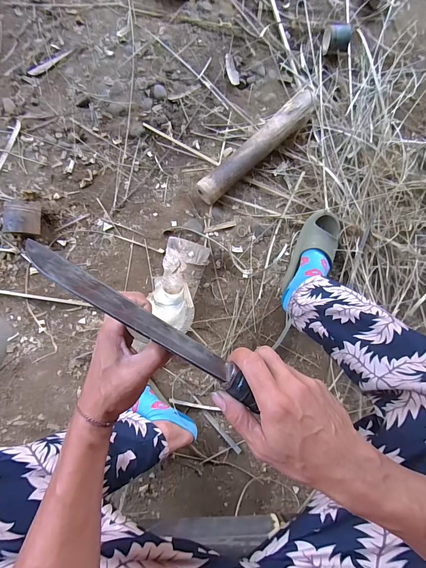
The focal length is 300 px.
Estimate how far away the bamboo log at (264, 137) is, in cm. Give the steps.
Endpoints: (200, 198), (315, 94)
Physical span: about 40.7 cm
Apparent span = sqrt((315 - 200)^2 + (198 - 94)^2) = 155 px
Depth = focal length * physical span / apparent span = 300 * 40.7 / 155 = 78.8 cm
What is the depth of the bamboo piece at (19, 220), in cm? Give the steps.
Endpoints: (2, 217), (41, 217)
Physical span: about 9.3 cm
Apparent span = 41 - 2 = 39 px
Depth = focal length * physical span / apparent span = 300 * 9.3 / 39 = 71.5 cm
